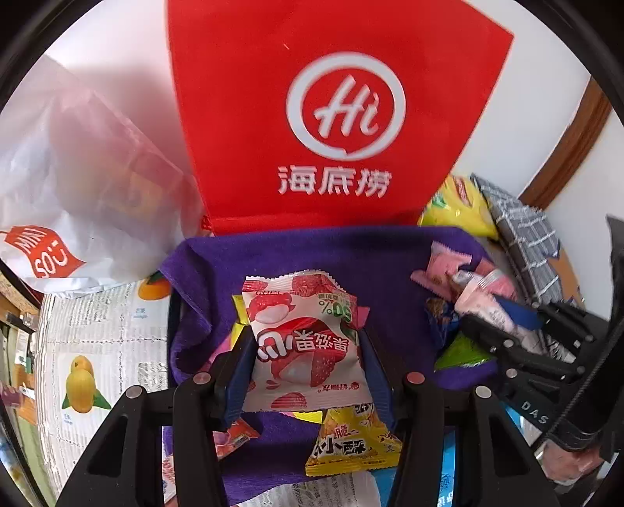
### Point [368, 348] further away than point [456, 277]?
No.

### nearer the camera? point [290, 405] or point [208, 410]
Point [208, 410].

### I'm trying to figure out how much farther back point [373, 250] is than point [360, 353]. Any idea? In mm, please. A rough figure will do.
151 mm.

